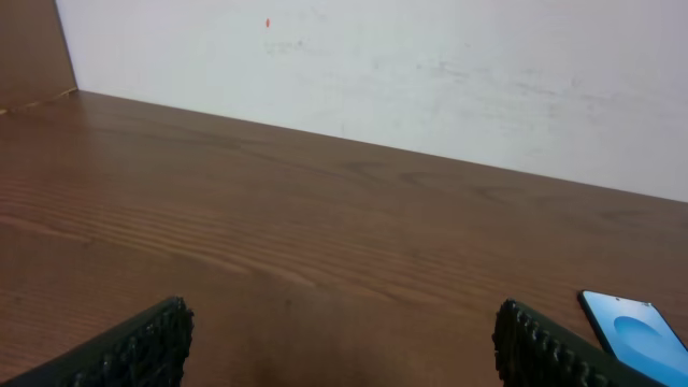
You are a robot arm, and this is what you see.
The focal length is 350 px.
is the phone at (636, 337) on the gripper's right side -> Yep.
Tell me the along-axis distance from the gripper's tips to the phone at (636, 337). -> The phone at (636, 337) is 15.5 centimeters ahead.
